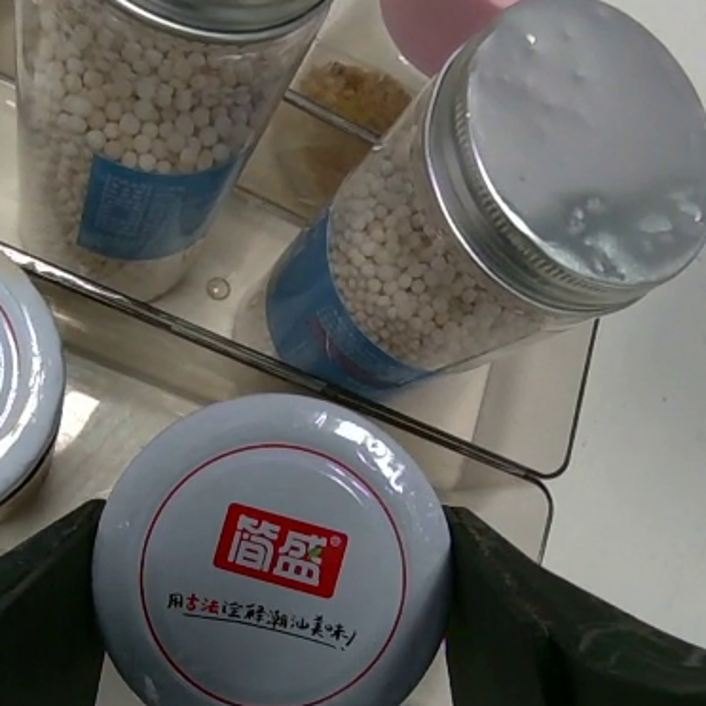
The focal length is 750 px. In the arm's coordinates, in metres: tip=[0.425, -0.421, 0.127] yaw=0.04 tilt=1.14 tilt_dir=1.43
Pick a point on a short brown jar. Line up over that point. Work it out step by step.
Short brown jar: at (272, 579)
Going straight down, the gripper lands at: (277, 521)
Error right in the image ≈ -0.010 m
Error up in the image ≈ -0.013 m
Image right, in the arm's axes = (cos(yaw), sin(yaw)) = (cos(0.04), sin(0.04)) = (0.999, 0.040)
Image up, in the arm's axes = (-sin(yaw), cos(yaw)) = (-0.040, 0.999)
Move = error right * image right + error up * image up = -0.010 * (0.999, 0.040) + (-0.013) * (-0.040, 0.999) = (-0.009, -0.013) m
Goal = tip + move = (0.425, -0.421) + (-0.009, -0.013) = (0.416, -0.434) m
Distance to move = sqrt((-0.009)^2 + (-0.013)^2) = 0.016 m
Lined up before moving (within 0.02 m)? 0.016 < 0.02, so yes
